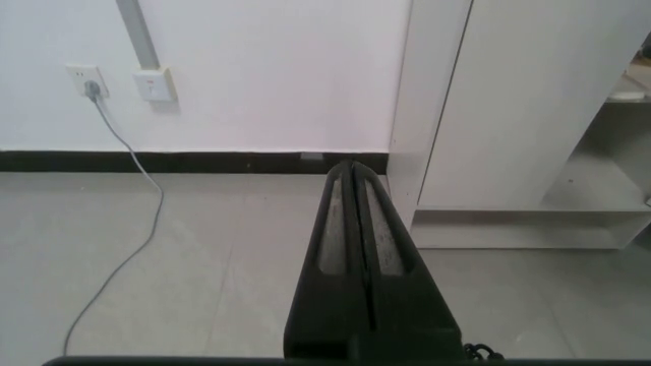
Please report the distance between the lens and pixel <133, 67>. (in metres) 0.623 m
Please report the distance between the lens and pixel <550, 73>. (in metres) 0.396 m
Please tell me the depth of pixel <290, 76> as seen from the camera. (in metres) 0.637 m
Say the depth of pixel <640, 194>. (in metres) 0.569 m
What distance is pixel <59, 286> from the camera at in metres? 0.579 m
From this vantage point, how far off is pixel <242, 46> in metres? 0.600 m
